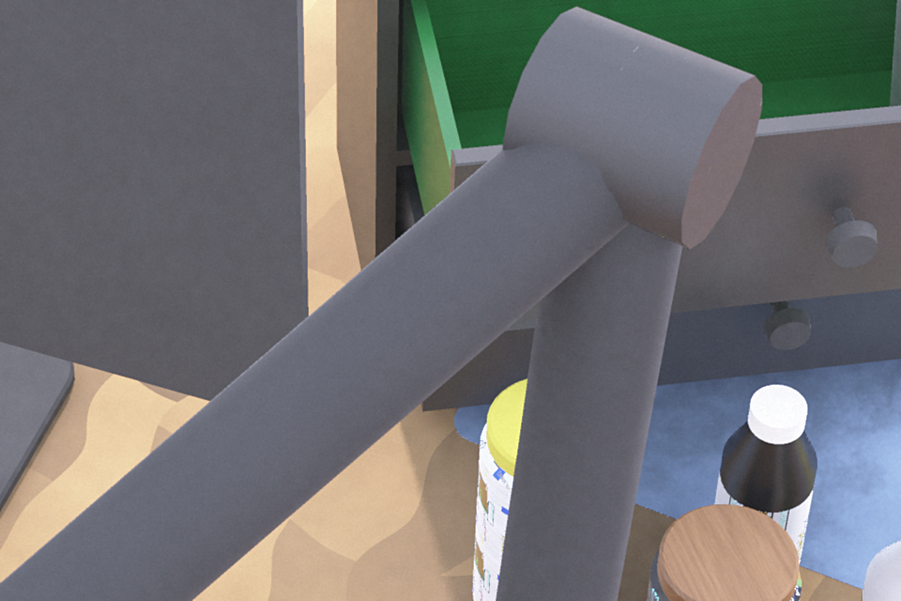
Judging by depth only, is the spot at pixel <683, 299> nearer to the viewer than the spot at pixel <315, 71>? Yes
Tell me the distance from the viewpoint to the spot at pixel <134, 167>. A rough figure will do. I'd estimate 5 feet.
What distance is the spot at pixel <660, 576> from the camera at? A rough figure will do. 5 feet or so.
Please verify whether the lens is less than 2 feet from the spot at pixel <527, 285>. No
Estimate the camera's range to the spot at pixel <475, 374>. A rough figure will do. The camera is 5 feet from the spot at pixel <475, 374>.
